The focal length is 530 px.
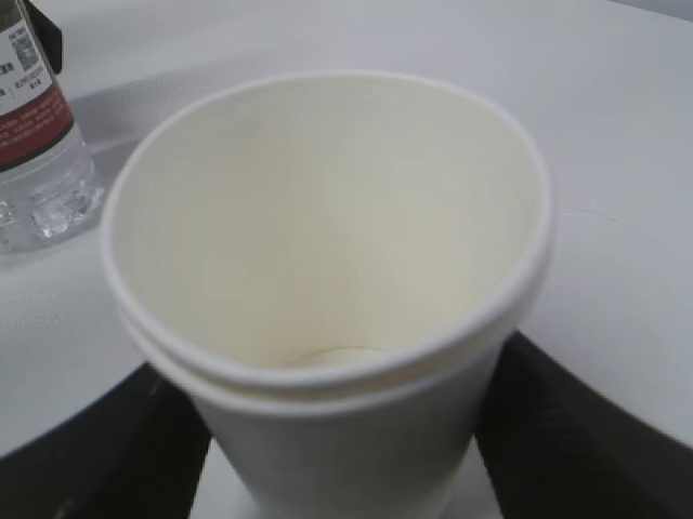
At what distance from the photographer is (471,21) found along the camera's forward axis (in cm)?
39.9

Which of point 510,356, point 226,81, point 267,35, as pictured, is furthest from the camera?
point 267,35

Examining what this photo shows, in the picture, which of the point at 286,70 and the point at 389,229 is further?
the point at 286,70

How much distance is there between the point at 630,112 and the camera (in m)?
0.272

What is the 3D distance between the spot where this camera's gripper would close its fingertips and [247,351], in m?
0.025

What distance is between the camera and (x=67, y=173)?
0.216 m

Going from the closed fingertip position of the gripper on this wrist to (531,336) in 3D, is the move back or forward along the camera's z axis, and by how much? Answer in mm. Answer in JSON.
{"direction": "forward", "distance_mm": 46}

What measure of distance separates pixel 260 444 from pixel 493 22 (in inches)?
15.30

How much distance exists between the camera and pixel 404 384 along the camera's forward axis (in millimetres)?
65

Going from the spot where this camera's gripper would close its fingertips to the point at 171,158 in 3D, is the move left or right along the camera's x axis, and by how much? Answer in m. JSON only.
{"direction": "left", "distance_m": 0.030}

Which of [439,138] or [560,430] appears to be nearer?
[560,430]

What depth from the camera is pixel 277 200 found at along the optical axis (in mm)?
114

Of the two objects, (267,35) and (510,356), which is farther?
(267,35)

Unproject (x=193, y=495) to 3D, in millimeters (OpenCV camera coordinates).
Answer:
(-30, 49, 103)

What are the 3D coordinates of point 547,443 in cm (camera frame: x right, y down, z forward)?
(3.1, 3.1, 8.2)

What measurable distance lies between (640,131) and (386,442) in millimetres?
241

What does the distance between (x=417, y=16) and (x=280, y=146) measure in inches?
13.94

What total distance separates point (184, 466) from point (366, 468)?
0.122ft

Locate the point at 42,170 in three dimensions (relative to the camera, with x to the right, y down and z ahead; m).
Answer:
(-0.116, -0.027, 0.204)

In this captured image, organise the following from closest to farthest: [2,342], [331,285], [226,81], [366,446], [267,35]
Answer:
1. [366,446]
2. [331,285]
3. [2,342]
4. [226,81]
5. [267,35]

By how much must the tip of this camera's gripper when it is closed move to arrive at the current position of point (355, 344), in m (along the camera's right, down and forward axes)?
(0.003, 0.004, 0.030)

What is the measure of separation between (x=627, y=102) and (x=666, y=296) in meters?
0.145

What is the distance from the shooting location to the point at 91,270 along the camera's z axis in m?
0.210

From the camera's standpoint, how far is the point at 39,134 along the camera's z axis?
7.69 inches

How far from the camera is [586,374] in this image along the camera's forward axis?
6.08 inches

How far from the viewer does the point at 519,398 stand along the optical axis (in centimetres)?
9.3

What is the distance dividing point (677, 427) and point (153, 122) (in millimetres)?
283
